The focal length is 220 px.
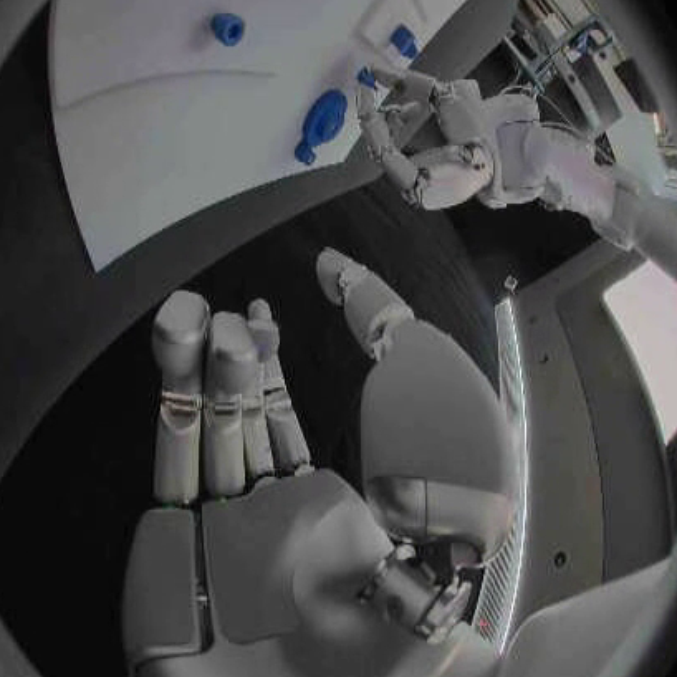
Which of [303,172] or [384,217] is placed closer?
[303,172]

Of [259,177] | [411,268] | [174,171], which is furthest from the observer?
[411,268]

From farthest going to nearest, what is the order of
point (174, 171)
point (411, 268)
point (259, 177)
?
point (411, 268) → point (259, 177) → point (174, 171)

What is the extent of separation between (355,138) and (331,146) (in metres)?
0.067

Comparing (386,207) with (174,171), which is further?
(386,207)

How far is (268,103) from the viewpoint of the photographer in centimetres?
14.0

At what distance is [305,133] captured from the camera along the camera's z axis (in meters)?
0.203

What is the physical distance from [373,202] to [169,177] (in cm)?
143.3

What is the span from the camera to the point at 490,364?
1790 millimetres

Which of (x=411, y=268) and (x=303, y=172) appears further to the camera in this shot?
(x=411, y=268)

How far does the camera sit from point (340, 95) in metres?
0.187

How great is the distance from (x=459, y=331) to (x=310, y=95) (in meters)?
1.653

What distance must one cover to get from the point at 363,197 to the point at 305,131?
1.230 meters

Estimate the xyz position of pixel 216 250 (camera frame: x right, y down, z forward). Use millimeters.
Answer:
(-162, -96, 260)

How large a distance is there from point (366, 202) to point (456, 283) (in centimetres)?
100.5

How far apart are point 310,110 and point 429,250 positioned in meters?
1.681

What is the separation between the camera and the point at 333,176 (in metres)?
0.418

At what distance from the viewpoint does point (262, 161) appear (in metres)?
0.197

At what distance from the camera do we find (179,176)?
12.5cm

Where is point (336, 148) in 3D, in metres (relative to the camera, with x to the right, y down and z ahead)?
(0.003, -0.245, 0.309)

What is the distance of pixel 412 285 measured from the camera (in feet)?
4.310

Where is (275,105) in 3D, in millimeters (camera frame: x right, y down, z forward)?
(-50, -163, 147)

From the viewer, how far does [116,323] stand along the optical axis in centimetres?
16.2
